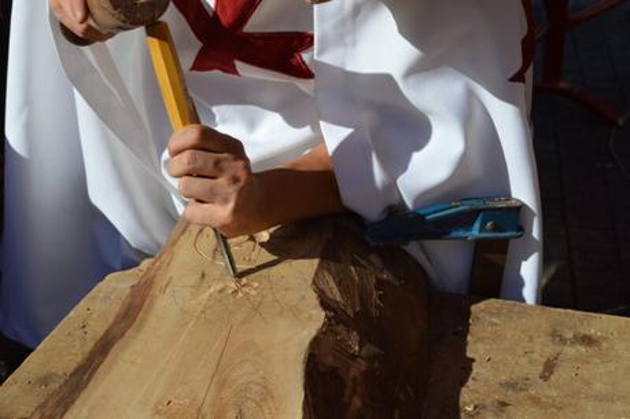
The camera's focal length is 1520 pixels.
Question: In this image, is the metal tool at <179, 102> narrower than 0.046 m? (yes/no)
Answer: yes

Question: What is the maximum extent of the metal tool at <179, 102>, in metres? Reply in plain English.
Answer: Measured end to end, the metal tool at <179, 102> is approximately 0.25 m.

